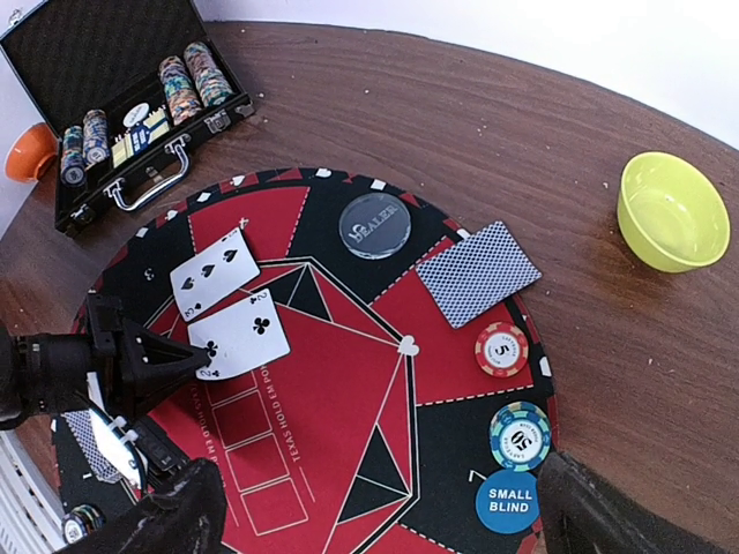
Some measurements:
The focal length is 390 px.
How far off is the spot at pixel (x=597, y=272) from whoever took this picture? 296 millimeters
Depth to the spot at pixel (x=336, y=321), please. 308 millimeters
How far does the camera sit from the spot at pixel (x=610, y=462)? 232 millimeters
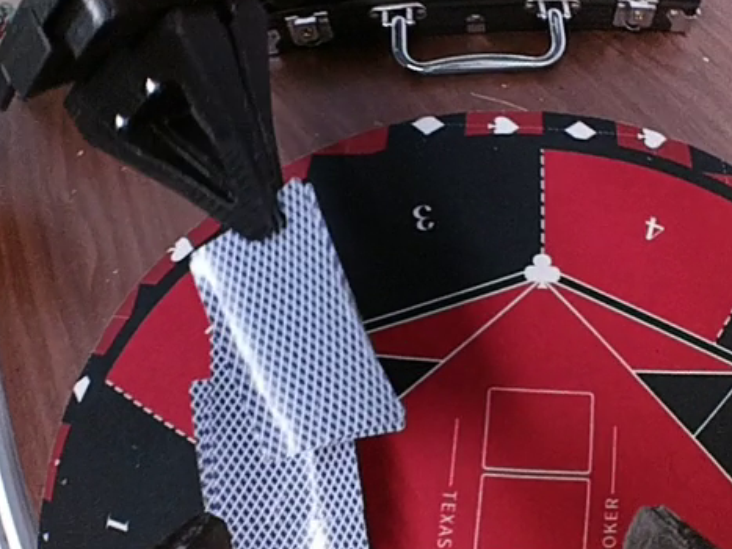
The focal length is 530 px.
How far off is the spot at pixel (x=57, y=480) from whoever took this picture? 239 millimeters
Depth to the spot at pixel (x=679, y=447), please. 191 millimeters
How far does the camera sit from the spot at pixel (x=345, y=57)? 323 millimeters
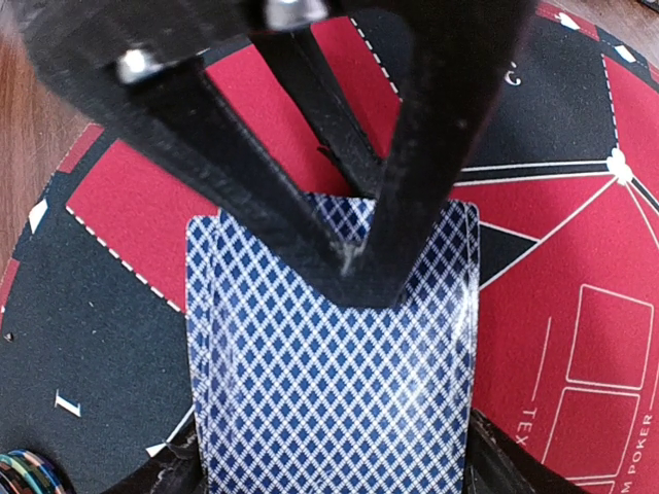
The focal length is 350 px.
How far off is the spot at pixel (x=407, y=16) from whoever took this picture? 29 millimeters
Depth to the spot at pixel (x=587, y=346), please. 99 millimeters
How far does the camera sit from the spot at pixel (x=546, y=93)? 120 millimeters
